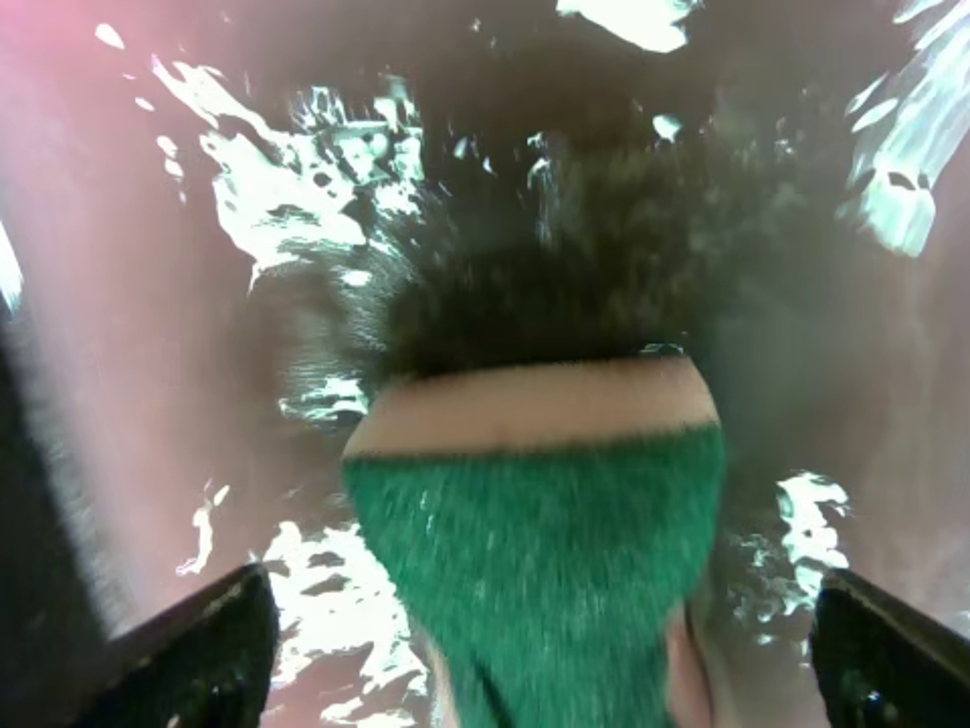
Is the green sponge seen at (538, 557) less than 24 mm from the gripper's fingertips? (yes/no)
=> yes
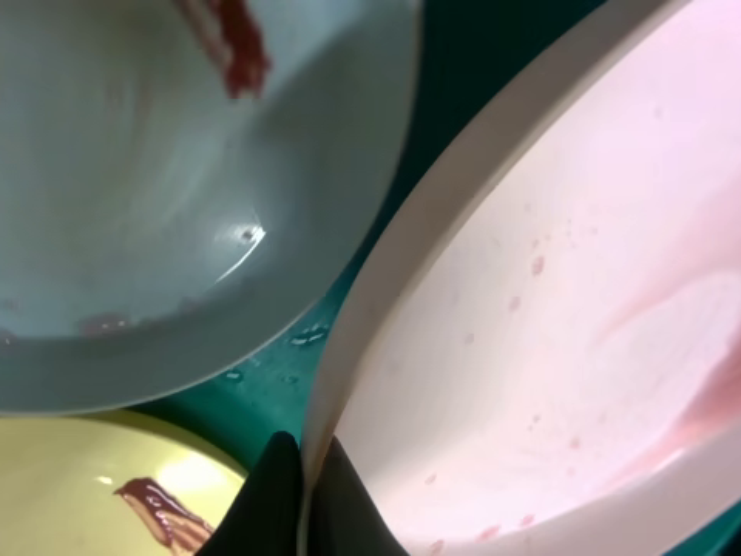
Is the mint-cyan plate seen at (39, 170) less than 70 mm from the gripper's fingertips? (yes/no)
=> no
